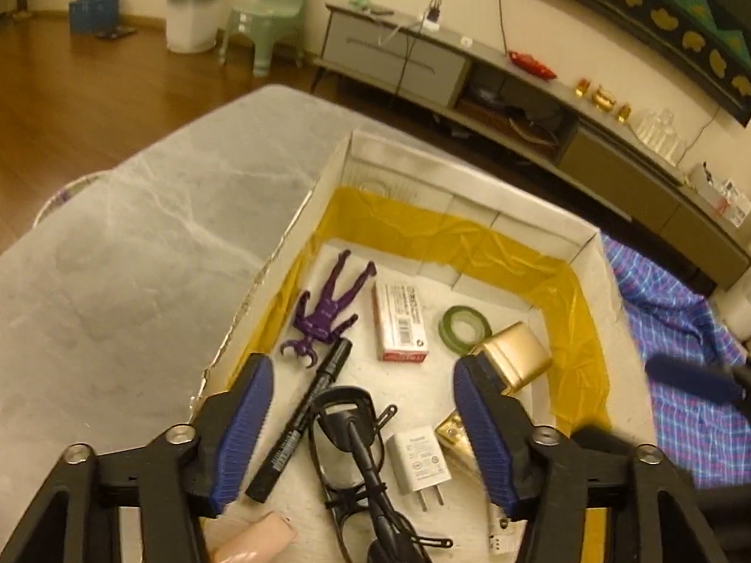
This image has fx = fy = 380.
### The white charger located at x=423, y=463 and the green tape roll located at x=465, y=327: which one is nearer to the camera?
The white charger.

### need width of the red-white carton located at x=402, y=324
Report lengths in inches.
1.5 inches.

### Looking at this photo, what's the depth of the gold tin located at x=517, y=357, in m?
0.252 metres.

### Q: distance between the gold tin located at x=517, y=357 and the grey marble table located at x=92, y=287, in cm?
34.3 centimetres.

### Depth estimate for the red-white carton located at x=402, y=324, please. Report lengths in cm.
28.9 centimetres.

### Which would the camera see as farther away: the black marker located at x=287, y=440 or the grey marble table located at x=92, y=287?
The grey marble table.

